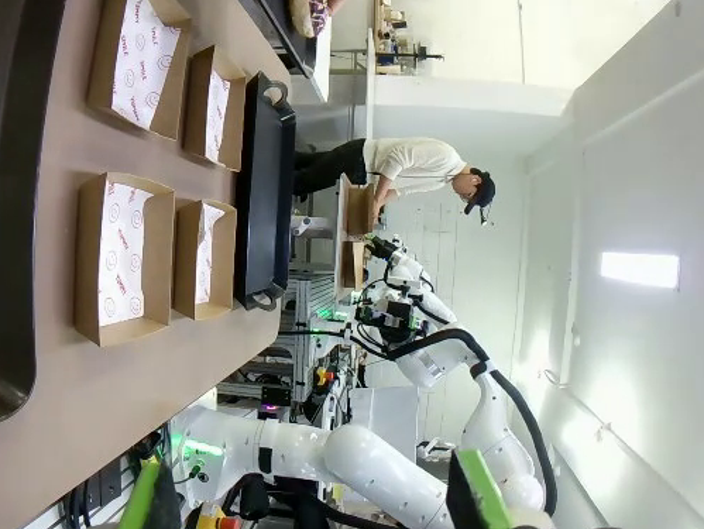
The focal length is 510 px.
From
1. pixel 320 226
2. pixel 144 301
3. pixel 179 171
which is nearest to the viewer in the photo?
pixel 144 301

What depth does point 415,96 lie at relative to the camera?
437.2cm

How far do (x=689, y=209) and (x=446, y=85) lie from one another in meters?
2.54

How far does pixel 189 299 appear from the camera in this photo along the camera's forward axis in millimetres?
592

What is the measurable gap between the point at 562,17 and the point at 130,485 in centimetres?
480.2

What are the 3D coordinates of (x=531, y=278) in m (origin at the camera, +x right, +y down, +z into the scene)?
(1.781, 0.123, 4.879)

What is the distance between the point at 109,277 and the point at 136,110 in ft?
0.55

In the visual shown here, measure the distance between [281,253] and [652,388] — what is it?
8.398 ft

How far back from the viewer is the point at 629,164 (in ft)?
10.19

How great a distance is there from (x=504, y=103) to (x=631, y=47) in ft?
4.62

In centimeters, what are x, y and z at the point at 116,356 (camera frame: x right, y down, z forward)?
(-23.4, 8.9, 46.6)

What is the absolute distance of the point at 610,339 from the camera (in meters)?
3.26

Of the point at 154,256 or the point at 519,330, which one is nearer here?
the point at 154,256

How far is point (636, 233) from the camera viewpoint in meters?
2.97

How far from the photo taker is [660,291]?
8.567ft

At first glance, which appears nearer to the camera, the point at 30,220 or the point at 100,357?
the point at 30,220

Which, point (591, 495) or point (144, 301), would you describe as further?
point (591, 495)

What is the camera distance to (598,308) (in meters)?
3.50

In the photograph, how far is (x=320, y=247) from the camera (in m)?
2.89

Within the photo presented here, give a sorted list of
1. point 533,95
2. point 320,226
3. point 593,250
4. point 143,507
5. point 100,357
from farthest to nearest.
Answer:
point 533,95 > point 593,250 > point 320,226 > point 100,357 > point 143,507

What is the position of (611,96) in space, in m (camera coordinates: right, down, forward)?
(1.933, -1.266, 3.347)

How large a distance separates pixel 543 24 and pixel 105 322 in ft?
15.54

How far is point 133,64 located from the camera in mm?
449
